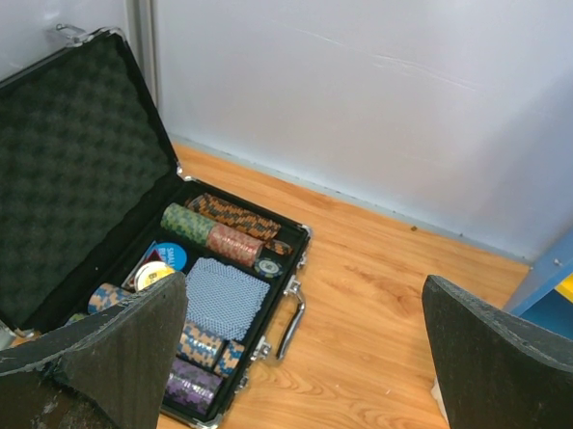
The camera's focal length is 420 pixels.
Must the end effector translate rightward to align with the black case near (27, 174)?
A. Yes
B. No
B. No
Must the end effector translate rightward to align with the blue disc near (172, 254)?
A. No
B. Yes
A. No
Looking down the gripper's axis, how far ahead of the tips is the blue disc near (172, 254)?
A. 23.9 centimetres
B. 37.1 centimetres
A. 23.9 centimetres
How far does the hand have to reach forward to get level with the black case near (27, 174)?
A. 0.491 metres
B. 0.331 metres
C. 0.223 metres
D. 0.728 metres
C. 0.223 metres
